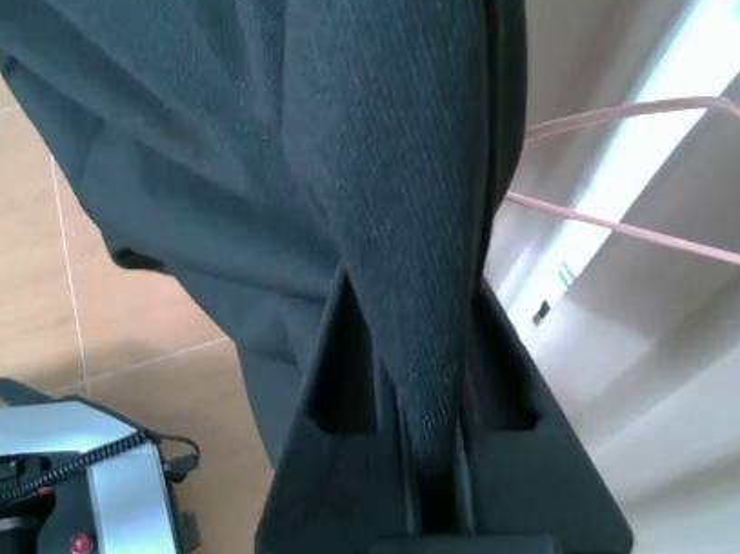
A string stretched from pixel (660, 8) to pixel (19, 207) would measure 136.0 cm.
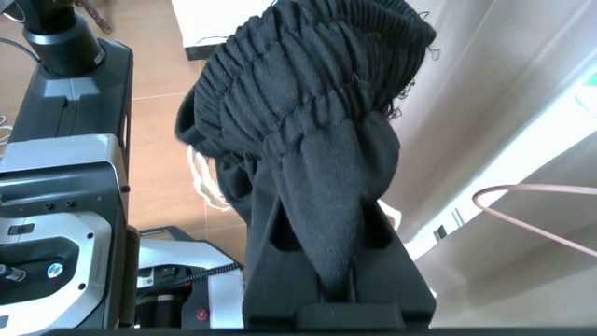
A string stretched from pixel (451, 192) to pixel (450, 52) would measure 38.7 cm.
